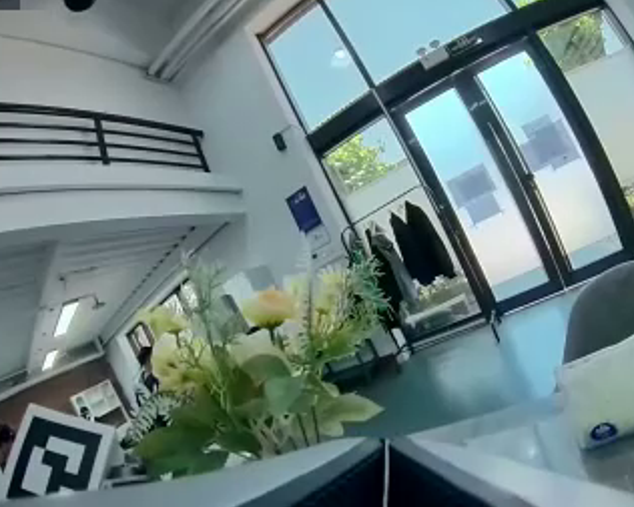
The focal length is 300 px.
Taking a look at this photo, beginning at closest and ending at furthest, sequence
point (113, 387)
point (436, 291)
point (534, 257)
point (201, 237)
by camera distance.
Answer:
point (534, 257) → point (436, 291) → point (201, 237) → point (113, 387)

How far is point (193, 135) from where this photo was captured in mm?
4016

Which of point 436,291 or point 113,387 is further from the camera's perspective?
point 113,387

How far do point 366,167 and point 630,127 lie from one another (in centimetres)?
288.0

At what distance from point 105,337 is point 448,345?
23.213 ft

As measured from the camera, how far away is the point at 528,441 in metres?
0.285

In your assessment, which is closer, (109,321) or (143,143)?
(143,143)

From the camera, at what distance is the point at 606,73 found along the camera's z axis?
2.035 metres

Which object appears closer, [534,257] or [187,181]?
[534,257]

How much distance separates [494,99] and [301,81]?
7.497 feet

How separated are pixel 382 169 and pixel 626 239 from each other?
8.978 feet

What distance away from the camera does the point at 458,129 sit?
2.871m

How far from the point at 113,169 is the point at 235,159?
1.504m

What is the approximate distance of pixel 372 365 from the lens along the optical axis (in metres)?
3.059

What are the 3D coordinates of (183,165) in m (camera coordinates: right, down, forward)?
(-1.662, -1.099, 3.754)

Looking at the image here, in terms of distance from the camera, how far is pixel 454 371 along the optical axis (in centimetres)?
218.6

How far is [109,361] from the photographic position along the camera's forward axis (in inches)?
238.95

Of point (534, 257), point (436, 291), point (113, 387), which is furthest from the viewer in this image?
point (113, 387)

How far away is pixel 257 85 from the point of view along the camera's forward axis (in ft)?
11.947

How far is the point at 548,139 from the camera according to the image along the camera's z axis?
2.435 metres

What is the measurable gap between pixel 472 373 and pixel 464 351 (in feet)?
1.681

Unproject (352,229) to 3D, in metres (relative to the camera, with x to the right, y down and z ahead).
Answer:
(0.378, -0.269, 3.345)

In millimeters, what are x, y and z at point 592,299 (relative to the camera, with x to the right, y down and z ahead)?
(579, 84, 474)
